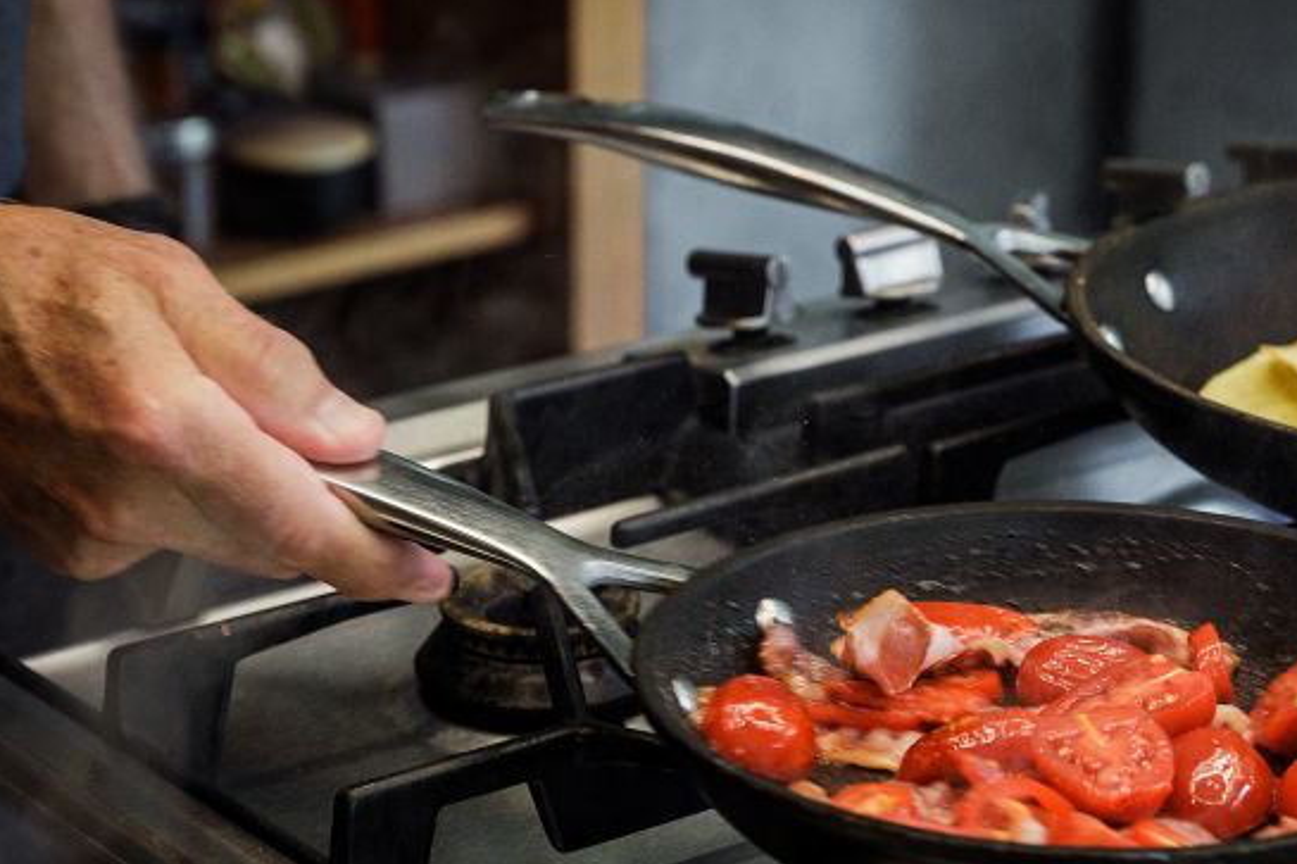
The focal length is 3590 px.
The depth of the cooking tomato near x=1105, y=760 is 93 centimeters.
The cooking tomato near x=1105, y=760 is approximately 3 centimeters in width.
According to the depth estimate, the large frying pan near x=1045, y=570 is 105 centimeters from the camera.
